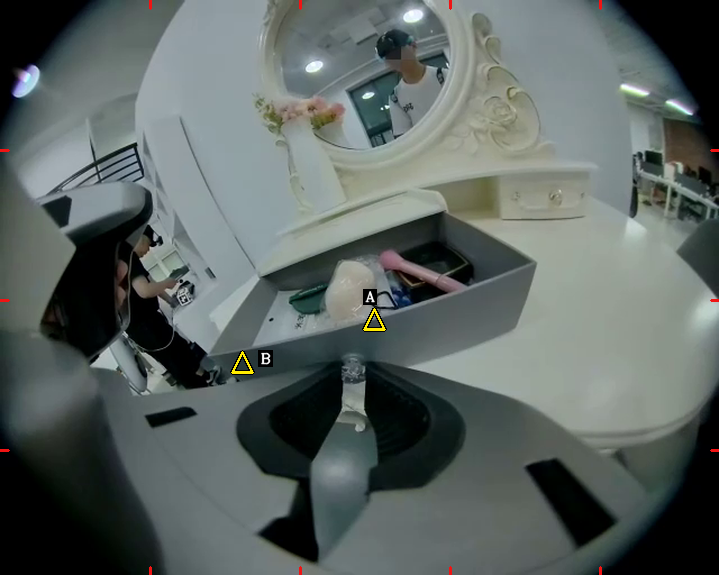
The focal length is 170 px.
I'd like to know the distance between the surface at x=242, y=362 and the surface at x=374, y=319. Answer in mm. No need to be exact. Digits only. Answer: 103
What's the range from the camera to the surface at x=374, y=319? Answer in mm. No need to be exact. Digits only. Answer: 81
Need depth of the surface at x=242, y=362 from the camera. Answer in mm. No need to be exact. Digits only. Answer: 102
